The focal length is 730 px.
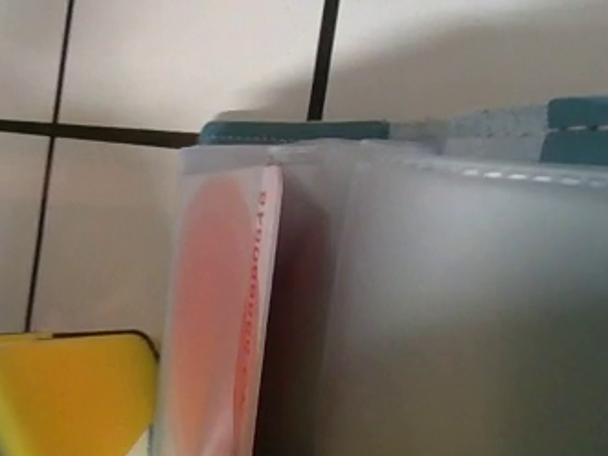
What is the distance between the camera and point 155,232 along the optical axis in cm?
17.0

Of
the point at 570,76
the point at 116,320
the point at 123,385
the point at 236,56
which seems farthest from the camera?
the point at 116,320

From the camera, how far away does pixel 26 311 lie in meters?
0.209

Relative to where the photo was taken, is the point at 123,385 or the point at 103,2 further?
the point at 103,2

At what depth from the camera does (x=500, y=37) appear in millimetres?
116

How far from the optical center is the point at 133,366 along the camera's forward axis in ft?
0.438

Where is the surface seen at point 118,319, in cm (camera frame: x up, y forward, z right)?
(-2.3, 17.8, -4.7)

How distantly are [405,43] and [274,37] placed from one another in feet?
0.106

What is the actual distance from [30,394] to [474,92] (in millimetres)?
87

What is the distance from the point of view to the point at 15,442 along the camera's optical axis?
0.366 feet

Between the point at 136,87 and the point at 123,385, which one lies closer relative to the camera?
the point at 123,385

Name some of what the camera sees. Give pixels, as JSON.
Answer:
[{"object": "red credit card", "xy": [219, 315]}, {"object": "clear sleeve", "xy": [559, 399]}]

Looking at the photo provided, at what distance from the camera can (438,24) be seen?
12.4 centimetres

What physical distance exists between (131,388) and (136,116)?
0.248 feet

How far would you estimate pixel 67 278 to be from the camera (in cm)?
19.5

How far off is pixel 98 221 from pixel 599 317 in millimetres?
146

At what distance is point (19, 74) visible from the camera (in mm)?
224

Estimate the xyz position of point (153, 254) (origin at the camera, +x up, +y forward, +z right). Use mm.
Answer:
(-6, 170, -36)
